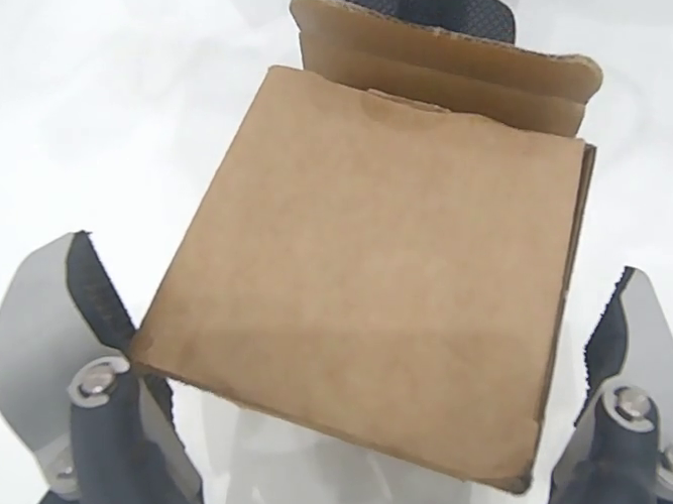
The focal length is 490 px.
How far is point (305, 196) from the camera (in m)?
0.11
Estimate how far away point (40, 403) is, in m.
0.08
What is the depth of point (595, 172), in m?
0.20
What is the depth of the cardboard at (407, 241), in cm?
10.6
